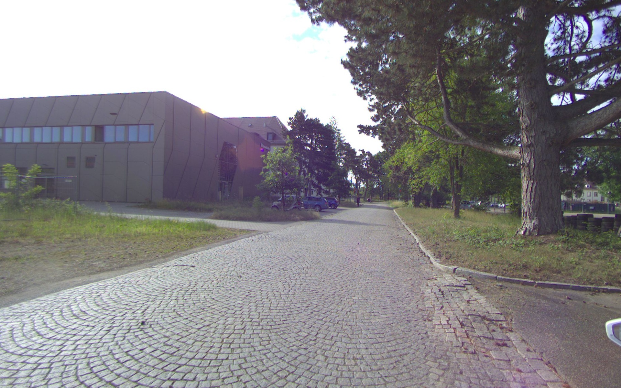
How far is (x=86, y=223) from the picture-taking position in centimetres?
1198

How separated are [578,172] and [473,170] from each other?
8.06 metres

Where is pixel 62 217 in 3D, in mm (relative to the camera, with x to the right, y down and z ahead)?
(-10692, 874, 13615)

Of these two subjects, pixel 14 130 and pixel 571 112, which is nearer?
pixel 571 112

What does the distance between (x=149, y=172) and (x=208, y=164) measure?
8058 millimetres

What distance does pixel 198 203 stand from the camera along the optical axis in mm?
23647

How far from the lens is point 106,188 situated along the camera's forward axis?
99.0ft

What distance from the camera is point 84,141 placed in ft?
101

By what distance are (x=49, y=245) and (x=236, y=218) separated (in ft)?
32.6

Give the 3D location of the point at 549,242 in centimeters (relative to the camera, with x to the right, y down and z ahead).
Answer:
(586, 109, 790)

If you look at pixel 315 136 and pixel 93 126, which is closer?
pixel 93 126

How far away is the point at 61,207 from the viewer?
1528 cm

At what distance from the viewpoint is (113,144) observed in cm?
3008

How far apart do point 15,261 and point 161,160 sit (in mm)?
24808

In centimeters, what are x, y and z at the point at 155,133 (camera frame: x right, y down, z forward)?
(-1437, -554, 2900)

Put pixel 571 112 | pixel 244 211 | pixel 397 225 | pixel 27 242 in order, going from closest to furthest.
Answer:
pixel 27 242, pixel 571 112, pixel 397 225, pixel 244 211

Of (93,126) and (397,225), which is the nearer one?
(397,225)

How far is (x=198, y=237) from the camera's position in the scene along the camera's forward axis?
34.5 ft

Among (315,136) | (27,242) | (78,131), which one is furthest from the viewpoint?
(315,136)

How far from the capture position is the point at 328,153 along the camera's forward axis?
62.2 meters

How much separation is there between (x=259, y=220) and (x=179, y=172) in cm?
1806

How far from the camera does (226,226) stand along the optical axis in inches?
539

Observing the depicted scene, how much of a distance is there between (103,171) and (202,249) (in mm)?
28521
